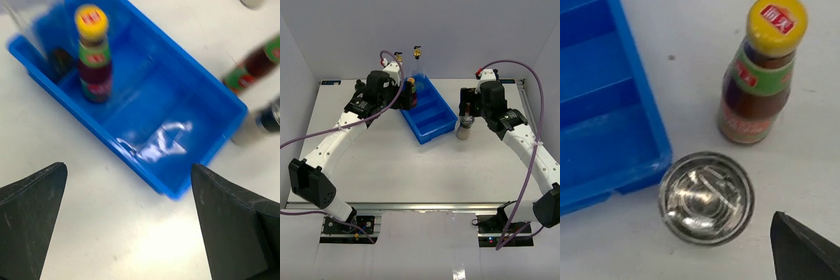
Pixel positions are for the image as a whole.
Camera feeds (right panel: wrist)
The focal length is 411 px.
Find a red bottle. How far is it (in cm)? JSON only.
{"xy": [762, 72], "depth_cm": 25.7}
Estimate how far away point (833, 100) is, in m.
0.408
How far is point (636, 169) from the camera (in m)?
0.321
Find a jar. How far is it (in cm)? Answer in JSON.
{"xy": [706, 198], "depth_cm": 26.6}
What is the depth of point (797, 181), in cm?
39.6
